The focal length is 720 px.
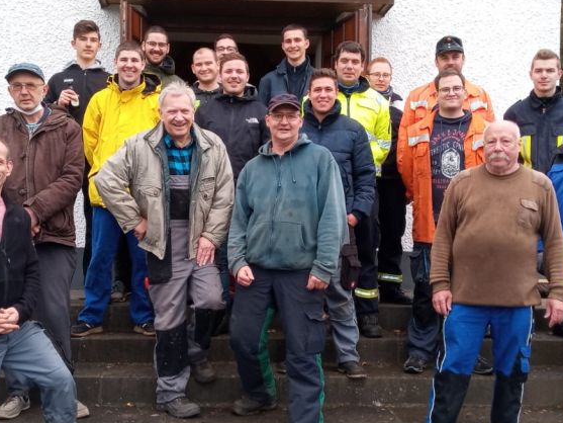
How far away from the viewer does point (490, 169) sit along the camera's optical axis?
3821mm

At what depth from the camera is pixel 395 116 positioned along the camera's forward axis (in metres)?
5.21

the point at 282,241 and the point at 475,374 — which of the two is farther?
the point at 475,374

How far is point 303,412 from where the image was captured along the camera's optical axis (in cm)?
378

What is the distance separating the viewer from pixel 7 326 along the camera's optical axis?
318cm

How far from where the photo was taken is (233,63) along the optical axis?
457 cm

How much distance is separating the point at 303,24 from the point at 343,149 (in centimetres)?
322

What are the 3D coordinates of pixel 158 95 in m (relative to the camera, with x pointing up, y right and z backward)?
(0.77, -0.82, -4.75)

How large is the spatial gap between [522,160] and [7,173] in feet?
11.2

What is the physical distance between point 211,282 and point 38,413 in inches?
47.9

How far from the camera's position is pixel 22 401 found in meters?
4.00

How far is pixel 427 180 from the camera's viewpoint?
466cm

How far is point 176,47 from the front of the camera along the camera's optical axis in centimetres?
835

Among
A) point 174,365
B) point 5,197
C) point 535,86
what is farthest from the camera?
point 535,86

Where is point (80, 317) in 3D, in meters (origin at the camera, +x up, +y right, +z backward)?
(-0.71, -1.35, -4.75)

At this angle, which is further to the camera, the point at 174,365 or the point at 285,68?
the point at 285,68

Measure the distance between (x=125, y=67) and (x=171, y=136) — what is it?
779mm

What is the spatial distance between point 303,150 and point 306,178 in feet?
0.57

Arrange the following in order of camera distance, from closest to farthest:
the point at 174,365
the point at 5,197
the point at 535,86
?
the point at 5,197 → the point at 174,365 → the point at 535,86

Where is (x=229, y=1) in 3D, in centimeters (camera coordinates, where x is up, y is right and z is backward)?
(191, -47, -655)

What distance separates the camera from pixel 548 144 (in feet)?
16.0

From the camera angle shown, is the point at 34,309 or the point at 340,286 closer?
the point at 34,309

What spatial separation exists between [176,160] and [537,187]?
1970 millimetres
